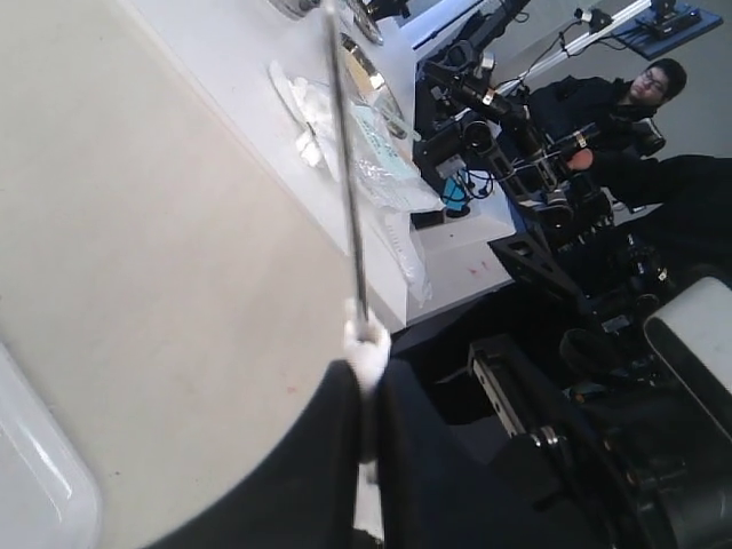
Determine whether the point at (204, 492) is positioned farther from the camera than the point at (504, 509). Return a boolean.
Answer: True
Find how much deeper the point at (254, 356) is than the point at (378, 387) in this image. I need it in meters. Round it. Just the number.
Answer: 0.37
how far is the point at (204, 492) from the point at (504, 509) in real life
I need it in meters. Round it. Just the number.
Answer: 0.35
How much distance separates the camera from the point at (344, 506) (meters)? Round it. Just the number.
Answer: 0.07
